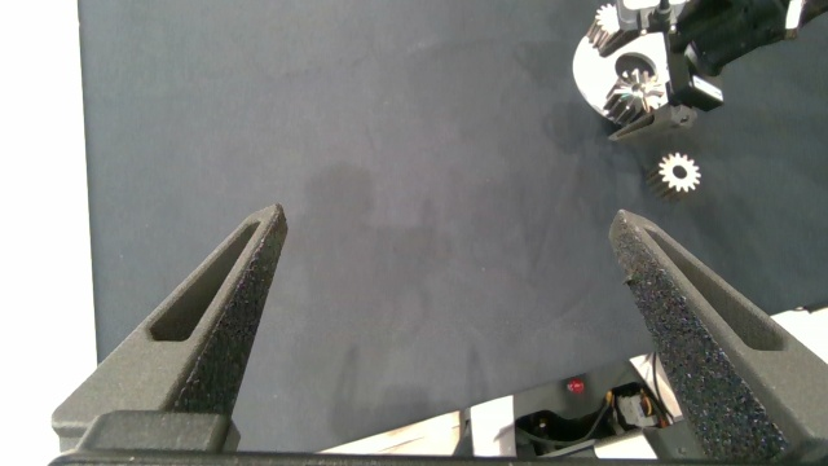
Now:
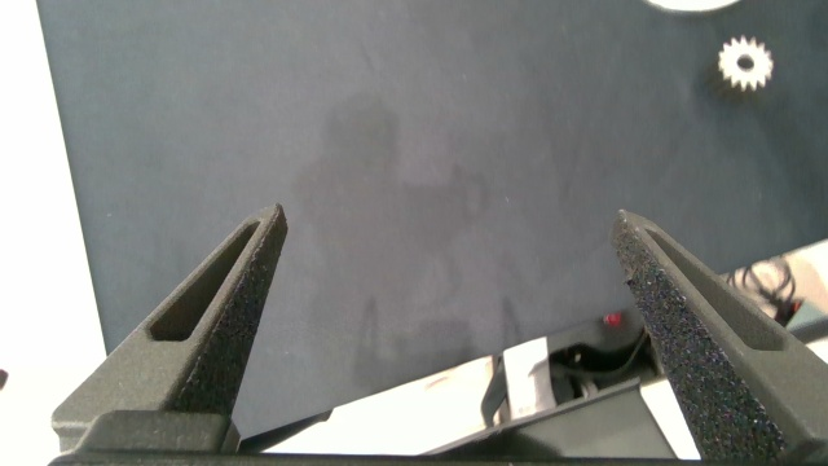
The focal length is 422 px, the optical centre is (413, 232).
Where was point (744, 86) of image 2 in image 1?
[679, 189]
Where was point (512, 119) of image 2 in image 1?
[491, 200]
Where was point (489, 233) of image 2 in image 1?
[466, 297]
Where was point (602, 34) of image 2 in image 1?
[567, 137]
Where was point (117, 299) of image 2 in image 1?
[115, 335]
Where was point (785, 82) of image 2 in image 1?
[710, 188]
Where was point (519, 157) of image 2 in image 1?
[495, 233]
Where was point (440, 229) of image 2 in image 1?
[423, 291]
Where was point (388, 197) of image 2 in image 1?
[379, 259]
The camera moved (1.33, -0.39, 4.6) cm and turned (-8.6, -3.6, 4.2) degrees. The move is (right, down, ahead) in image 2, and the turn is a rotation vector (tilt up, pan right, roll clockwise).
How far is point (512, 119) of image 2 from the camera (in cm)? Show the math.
In image 1: (491, 200)
Lens distortion: small
Corrected for the turn = (491, 200) rotated by (8.6, 3.6, -4.2) degrees = (516, 127)
Parallax in y = 127 - 119 = 8 px, too small to triangulate
Estimated depth ~ 36.0 cm
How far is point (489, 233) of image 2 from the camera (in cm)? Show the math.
In image 1: (466, 297)
Lens distortion: small
Corrected for the turn = (466, 297) rotated by (8.6, 3.6, -4.2) degrees = (495, 229)
Parallax in x = 495 - 489 = 6 px, too small to triangulate
Estimated depth ~ 34.5 cm
